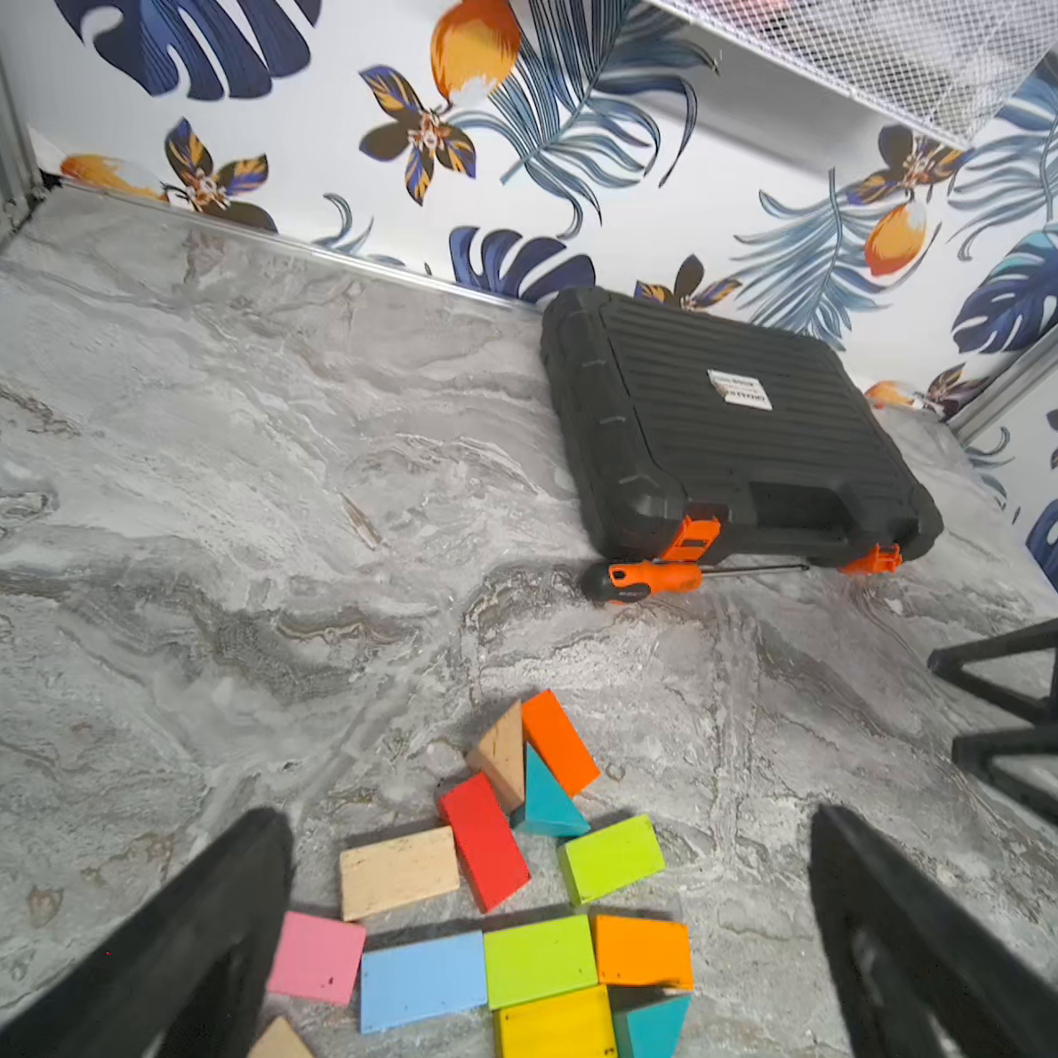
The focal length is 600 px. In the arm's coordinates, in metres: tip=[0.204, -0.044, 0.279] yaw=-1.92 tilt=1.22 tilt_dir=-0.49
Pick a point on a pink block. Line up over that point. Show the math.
Pink block: pixel (319, 953)
Where the gripper would land: (354, 990)
Offset right in the picture ~ -0.019 m
Offset up in the picture ~ 0.012 m
Picture right, in the arm's axes = (cos(yaw), sin(yaw)) = (cos(-1.92), sin(-1.92)) = (-0.342, -0.940)
Picture up, in the arm's axes = (-sin(yaw), cos(yaw)) = (0.940, -0.342)
Move = offset right * picture right + offset up * picture up = -0.019 * (-0.342, -0.940) + 0.012 * (0.940, -0.342) = (0.018, 0.014) m
New position = tip + move = (0.204, -0.044) + (0.018, 0.014) = (0.222, -0.030) m
Length of the move = sqrt(0.018**2 + 0.014**2) = 0.023 m
Lined up to begin with (within 0.02 m)? 0.023 >= 0.02, so no
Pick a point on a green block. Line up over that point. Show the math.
Green block: pixel (539, 957)
Where the gripper would land: (354, 990)
Offset right in the picture ~ 0.091 m
Offset up in the picture ~ 0.015 m
Picture right, in the arm's axes = (cos(yaw), sin(yaw)) = (cos(-1.92), sin(-1.92)) = (-0.342, -0.940)
Picture up, in the arm's axes = (-sin(yaw), cos(yaw)) = (0.940, -0.342)
Move = offset right * picture right + offset up * picture up = 0.091 * (-0.342, -0.940) + 0.015 * (0.940, -0.342) = (-0.017, -0.091) m
New position = tip + move = (0.204, -0.044) + (-0.017, -0.091) = (0.187, -0.135) m
Length of the move = sqrt((-0.017)**2 + (-0.091)**2) = 0.093 m
Lined up to begin with (within 0.02 m)? 0.093 >= 0.02, so no
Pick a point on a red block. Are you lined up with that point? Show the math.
Red block: pixel (497, 869)
Where the gripper would land: (354, 990)
Offset right in the picture ~ 0.065 m
Offset up in the picture ~ 0.051 m
Picture right, in the arm's axes = (cos(yaw), sin(yaw)) = (cos(-1.92), sin(-1.92)) = (-0.342, -0.940)
Picture up, in the arm's axes = (-sin(yaw), cos(yaw)) = (0.940, -0.342)
Move = offset right * picture right + offset up * picture up = 0.065 * (-0.342, -0.940) + 0.051 * (0.940, -0.342) = (0.026, -0.079) m
New position = tip + move = (0.204, -0.044) + (0.026, -0.079) = (0.230, -0.123) m
Length of the move = sqrt(0.026**2 + (-0.079)**2) = 0.083 m
Lined up (within 0.02 m)? 0.083 >= 0.02, so no
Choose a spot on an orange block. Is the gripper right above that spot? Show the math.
Orange block: pixel (562, 749)
Where the gripper would land: (354, 990)
Offset right in the picture ~ 0.104 m
Offset up in the picture ~ 0.118 m
Picture right, in the arm's axes = (cos(yaw), sin(yaw)) = (cos(-1.92), sin(-1.92)) = (-0.342, -0.940)
Picture up, in the arm's axes = (-sin(yaw), cos(yaw)) = (0.940, -0.342)
Move = offset right * picture right + offset up * picture up = 0.104 * (-0.342, -0.940) + 0.118 * (0.940, -0.342) = (0.075, -0.138) m
New position = tip + move = (0.204, -0.044) + (0.075, -0.138) = (0.279, -0.182) m
Length of the move = sqrt(0.075**2 + (-0.138)**2) = 0.157 m
Lined up (within 0.02 m)? 0.157 >= 0.02, so no
